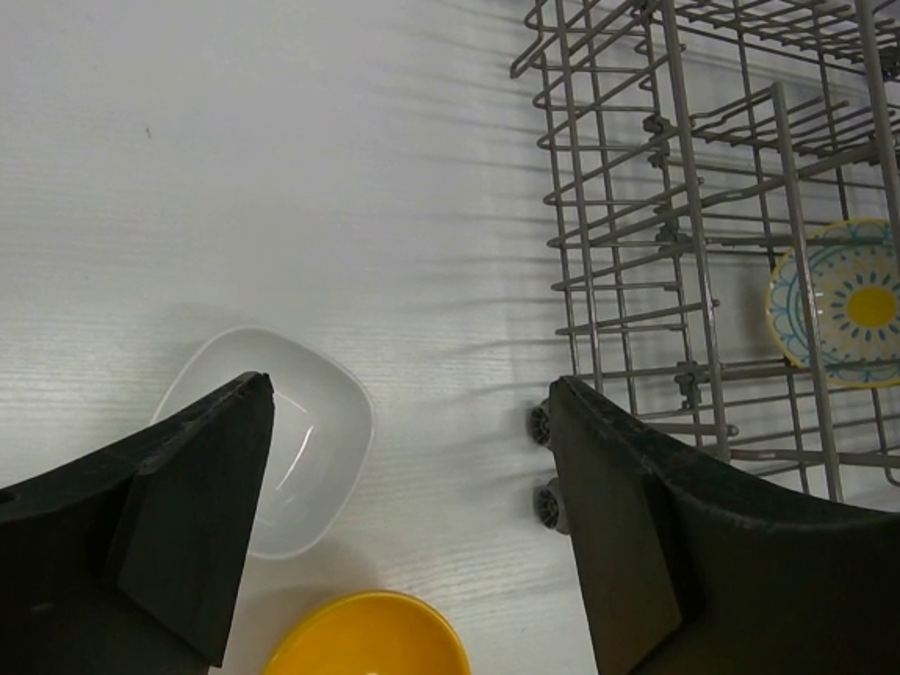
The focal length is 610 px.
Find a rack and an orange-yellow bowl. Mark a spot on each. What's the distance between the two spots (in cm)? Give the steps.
Rack: at (691, 176), depth ≈ 28.9 cm
Orange-yellow bowl: at (378, 636), depth ≈ 32.0 cm
Gap in the image plane ≈ 27.9 cm
Depth gap = 32.0 - 28.9 = 3.1 cm
Straight-line distance = sqrt(gap in the image plane^2 + depth gap^2) = sqrt(27.9^2 + 3.1^2) = 28.1 cm
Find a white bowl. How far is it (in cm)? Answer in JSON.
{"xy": [323, 433], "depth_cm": 34.3}
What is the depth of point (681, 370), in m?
0.44
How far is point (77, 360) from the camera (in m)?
0.31
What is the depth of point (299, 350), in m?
0.31
